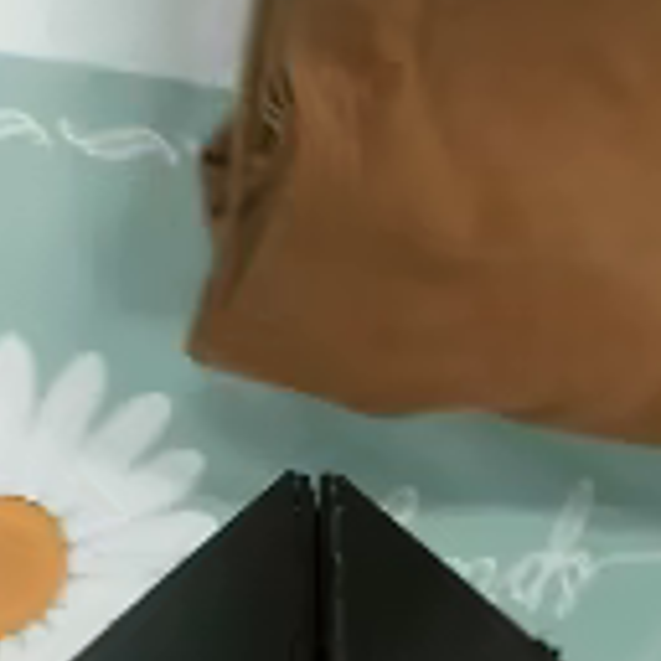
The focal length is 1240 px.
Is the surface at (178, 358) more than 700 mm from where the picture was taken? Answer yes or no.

No

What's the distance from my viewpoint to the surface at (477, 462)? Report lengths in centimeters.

Roughly 37.3 cm

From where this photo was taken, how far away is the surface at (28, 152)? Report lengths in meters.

Roughly 0.315 m

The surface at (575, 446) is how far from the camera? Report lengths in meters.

Roughly 0.388 m

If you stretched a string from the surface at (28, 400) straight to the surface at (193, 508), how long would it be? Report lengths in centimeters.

Roughly 5.4 cm

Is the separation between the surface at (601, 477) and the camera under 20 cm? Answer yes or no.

No

